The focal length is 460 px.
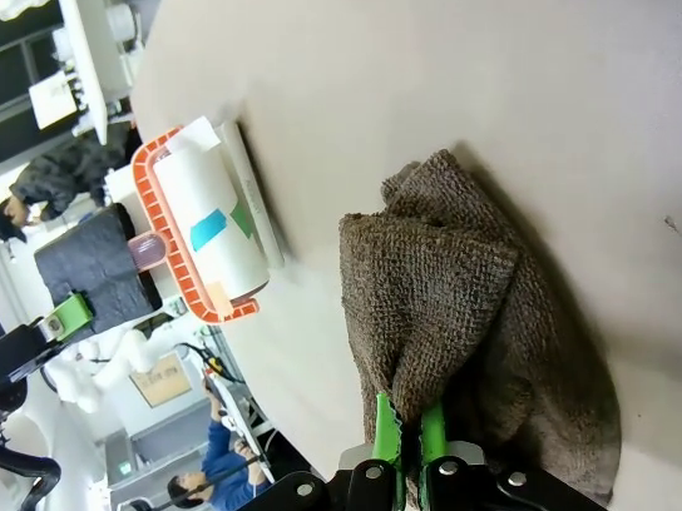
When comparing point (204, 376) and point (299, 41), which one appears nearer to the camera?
point (299, 41)

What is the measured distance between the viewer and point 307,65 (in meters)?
0.20

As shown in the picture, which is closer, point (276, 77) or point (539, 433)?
point (539, 433)

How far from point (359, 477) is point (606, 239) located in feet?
0.28

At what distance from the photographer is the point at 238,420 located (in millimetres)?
2178

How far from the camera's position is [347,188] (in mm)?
213

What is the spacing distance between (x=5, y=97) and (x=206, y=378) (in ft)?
13.62

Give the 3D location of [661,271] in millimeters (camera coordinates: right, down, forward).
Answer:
(80, 2, 95)

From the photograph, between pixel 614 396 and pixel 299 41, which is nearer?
pixel 614 396

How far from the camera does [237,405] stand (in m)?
2.12

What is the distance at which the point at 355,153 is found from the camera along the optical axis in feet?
0.64

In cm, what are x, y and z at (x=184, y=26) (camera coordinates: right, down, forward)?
(-11.8, -17.9, 31.0)

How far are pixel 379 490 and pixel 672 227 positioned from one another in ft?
0.30

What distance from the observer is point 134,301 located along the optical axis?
0.29 metres

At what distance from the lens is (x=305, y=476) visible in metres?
0.10

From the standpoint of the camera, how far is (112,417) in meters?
4.60

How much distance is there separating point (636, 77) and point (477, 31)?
0.05 m

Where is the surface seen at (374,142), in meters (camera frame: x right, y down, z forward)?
(0.013, -0.045, 0.179)

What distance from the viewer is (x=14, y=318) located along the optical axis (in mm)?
3933

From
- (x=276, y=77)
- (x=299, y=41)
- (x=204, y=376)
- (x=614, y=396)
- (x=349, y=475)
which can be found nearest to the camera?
(x=349, y=475)

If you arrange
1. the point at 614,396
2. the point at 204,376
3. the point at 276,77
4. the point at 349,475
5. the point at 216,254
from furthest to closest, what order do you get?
the point at 204,376, the point at 216,254, the point at 276,77, the point at 614,396, the point at 349,475

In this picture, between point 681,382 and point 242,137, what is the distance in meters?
0.28

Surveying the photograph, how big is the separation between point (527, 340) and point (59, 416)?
17.260 ft
